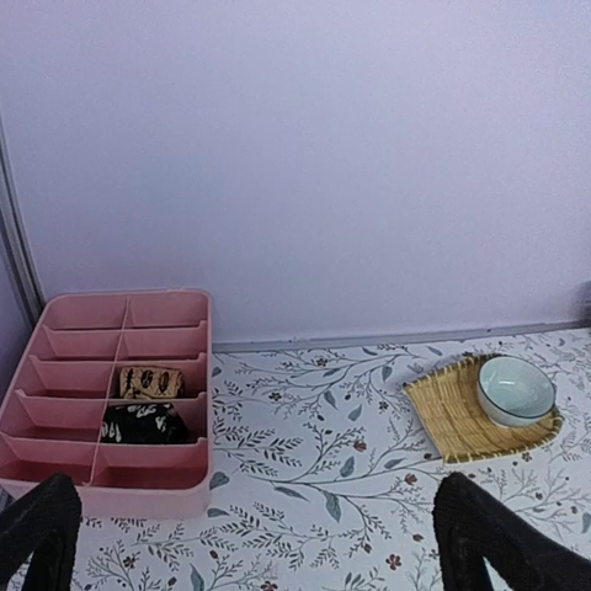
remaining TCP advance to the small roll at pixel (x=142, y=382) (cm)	30.4
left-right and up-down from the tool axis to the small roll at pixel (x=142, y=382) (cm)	left by 12.9; down by 20.4
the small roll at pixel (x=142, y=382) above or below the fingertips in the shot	above
